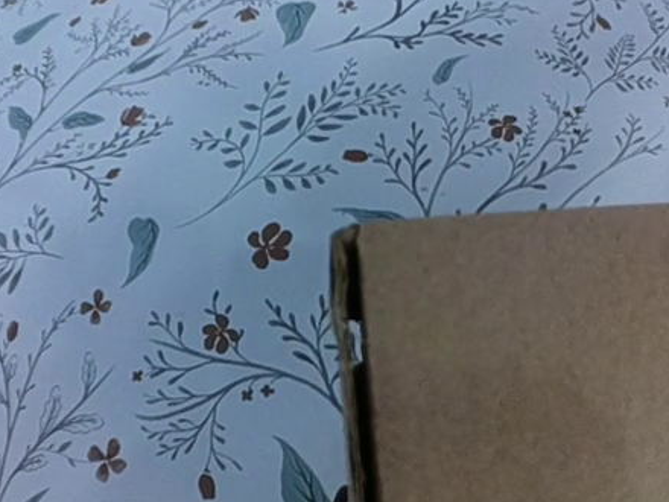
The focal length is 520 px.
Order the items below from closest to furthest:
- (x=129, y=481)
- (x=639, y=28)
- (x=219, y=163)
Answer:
(x=129, y=481)
(x=219, y=163)
(x=639, y=28)

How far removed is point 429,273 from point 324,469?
10.7 cm

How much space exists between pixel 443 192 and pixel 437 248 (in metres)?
0.126

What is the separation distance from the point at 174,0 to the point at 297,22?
7.5cm

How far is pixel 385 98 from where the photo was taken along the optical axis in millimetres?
208

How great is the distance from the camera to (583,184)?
185mm

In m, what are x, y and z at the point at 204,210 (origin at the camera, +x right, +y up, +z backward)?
(-0.049, 0.015, -0.190)

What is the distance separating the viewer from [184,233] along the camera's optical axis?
7.34 inches

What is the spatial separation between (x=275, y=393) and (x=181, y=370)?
3.3 cm

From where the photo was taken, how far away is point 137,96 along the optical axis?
0.219 m

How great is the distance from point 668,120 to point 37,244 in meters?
0.279

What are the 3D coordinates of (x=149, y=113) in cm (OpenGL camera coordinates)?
(-8.2, 6.0, -21.4)

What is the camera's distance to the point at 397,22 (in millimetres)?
229

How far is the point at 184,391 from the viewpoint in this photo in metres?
0.161

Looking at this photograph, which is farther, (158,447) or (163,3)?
(163,3)

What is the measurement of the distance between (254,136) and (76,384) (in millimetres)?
116

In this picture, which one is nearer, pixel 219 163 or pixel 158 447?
pixel 158 447

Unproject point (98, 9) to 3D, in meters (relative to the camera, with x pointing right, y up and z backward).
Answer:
(-0.136, 0.135, -0.253)

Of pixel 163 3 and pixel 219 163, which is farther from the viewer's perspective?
pixel 163 3

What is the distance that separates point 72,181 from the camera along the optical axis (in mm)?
201

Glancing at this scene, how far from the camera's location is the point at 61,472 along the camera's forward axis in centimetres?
15.0

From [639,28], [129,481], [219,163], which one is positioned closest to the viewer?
[129,481]

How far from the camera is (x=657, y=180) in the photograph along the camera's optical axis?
0.185 metres
